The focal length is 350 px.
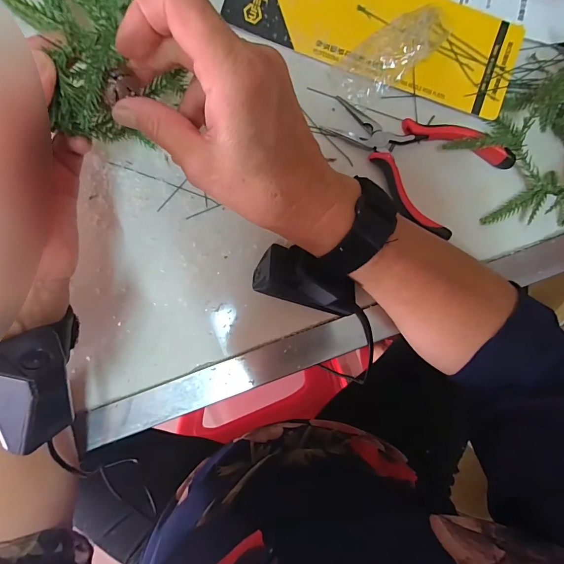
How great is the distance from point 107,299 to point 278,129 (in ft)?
0.610

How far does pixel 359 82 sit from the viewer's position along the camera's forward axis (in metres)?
0.261

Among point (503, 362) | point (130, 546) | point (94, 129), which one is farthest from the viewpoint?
point (130, 546)

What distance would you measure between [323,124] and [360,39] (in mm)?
67

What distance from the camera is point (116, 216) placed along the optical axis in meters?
0.262

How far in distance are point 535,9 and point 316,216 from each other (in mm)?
262

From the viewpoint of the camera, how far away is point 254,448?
0.378 metres

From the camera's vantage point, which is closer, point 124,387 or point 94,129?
point 94,129

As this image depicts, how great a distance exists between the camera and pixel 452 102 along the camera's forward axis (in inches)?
10.46

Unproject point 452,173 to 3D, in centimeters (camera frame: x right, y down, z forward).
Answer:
(13.7, -8.7, 27.8)

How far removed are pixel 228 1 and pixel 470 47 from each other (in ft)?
0.610

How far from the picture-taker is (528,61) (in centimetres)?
26.7

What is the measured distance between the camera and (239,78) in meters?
0.148

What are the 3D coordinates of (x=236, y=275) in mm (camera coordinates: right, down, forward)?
(-35, -5, 269)

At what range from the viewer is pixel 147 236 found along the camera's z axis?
26.4cm

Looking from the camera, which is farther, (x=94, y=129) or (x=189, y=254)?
(x=189, y=254)

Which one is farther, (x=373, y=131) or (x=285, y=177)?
(x=373, y=131)

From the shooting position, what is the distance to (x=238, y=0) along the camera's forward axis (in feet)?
0.840

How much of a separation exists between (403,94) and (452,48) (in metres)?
0.051

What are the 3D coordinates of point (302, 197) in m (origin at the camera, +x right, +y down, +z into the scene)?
(0.011, -0.043, 0.179)

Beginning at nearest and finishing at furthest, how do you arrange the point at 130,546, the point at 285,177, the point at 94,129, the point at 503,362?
the point at 285,177
the point at 94,129
the point at 503,362
the point at 130,546

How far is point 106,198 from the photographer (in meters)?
0.261
